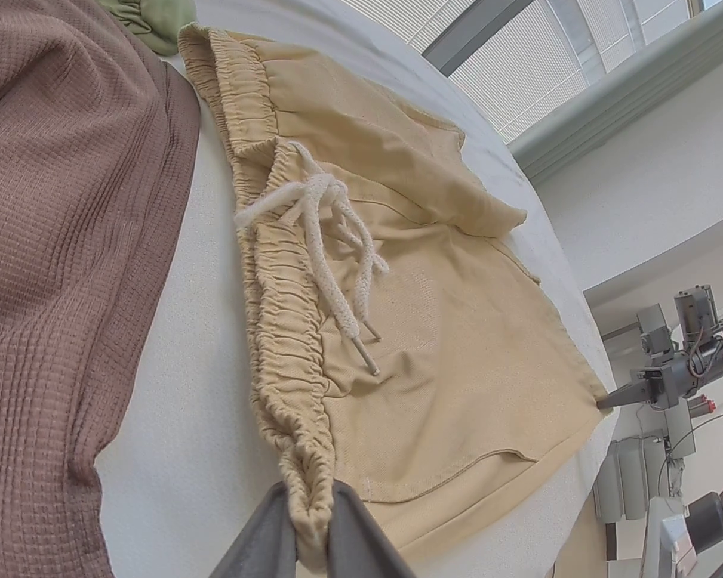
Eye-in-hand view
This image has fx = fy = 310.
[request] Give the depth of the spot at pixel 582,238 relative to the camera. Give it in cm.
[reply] 175.1 centimeters, roughly.
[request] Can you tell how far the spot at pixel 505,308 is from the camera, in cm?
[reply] Roughly 33.9 centimeters.
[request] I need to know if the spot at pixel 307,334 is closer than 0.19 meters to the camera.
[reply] yes
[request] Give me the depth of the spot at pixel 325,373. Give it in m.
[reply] 0.125 meters or so.
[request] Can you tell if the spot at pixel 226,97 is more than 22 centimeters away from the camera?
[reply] no
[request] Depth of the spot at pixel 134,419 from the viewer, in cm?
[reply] The camera is 8.2 centimeters from the spot at pixel 134,419.
